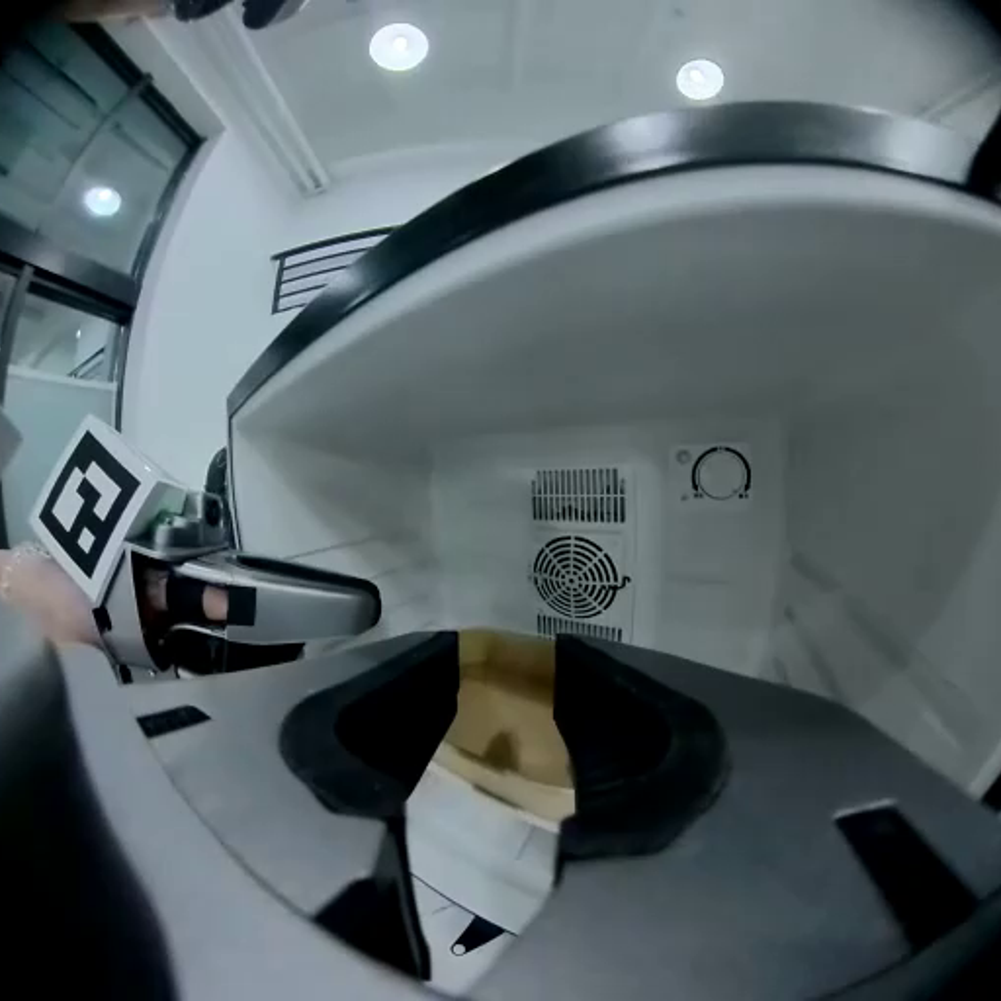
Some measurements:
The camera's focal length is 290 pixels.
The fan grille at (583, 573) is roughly 8.6 cm across.
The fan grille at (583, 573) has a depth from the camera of 25.3 cm.
